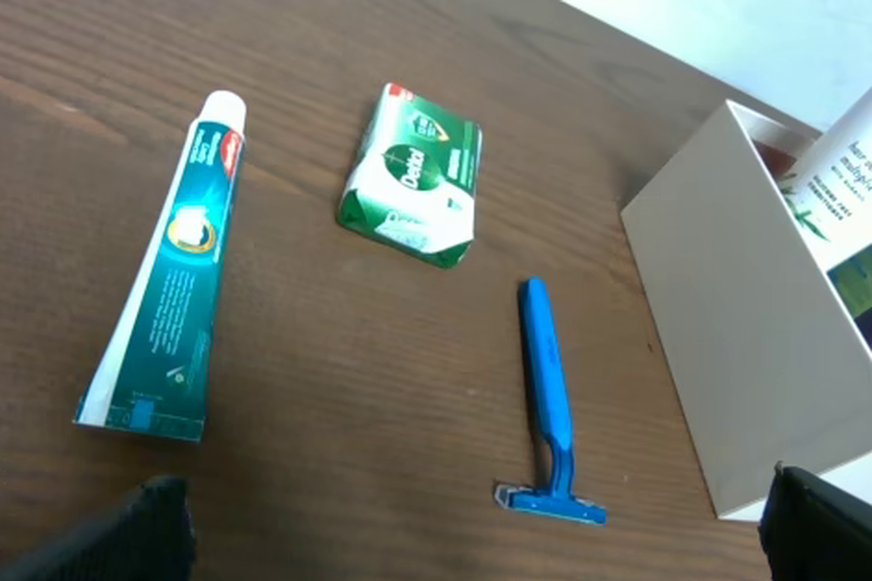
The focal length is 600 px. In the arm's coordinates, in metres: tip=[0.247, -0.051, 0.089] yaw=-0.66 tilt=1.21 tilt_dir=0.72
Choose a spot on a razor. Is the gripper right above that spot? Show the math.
Razor: pixel (548, 502)
Going straight down, the gripper lands: below the picture
Offset right in the picture ≈ 0.084 m
Offset up in the picture ≈ 0.047 m
Picture right, in the arm's axes = (cos(yaw), sin(yaw)) = (cos(-0.66), sin(-0.66)) = (0.790, -0.613)
Picture up, in the arm's axes = (-sin(yaw), cos(yaw)) = (0.613, 0.790)
Move = offset right × picture right + offset up × picture up = 0.084 × (0.790, -0.613) + 0.047 × (0.613, 0.790) = (0.095, -0.014) m
Target = tip + move = (0.247, -0.051) + (0.095, -0.014) = (0.342, -0.065) m
Distance to move = √(0.095² + (-0.014)²) = 0.096 m
Lined up (within 0.02 m)? 0.096 ≥ 0.02, so no
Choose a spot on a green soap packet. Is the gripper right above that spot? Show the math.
Green soap packet: pixel (410, 204)
Going straight down, the gripper lands: below the picture
Offset right in the picture ≈ 0.014 m
Offset up in the picture ≈ 0.156 m
Picture right, in the arm's axes = (cos(yaw), sin(yaw)) = (cos(-0.66), sin(-0.66)) = (0.790, -0.613)
Picture up, in the arm's axes = (-sin(yaw), cos(yaw)) = (0.613, 0.790)
Move = offset right × picture right + offset up × picture up = 0.014 × (0.790, -0.613) + 0.156 × (0.613, 0.790) = (0.107, 0.115) m
Target = tip + move = (0.247, -0.051) + (0.107, 0.115) = (0.354, 0.064) m
Distance to move = √(0.107² + 0.115²) = 0.157 m
Lined up (within 0.02 m)? 0.157 ≥ 0.02, so no
